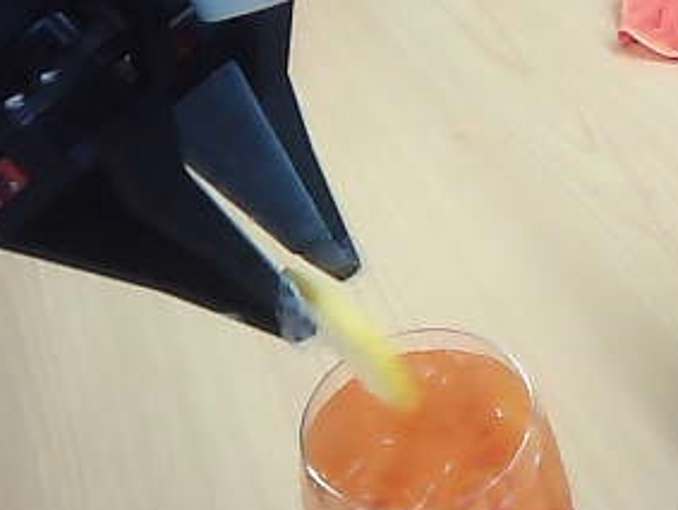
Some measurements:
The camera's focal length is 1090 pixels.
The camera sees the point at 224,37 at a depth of 0.29 m.
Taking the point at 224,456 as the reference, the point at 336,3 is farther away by 0.36 m.
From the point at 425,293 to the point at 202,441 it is 0.15 m.
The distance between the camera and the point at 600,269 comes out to 0.62 m.
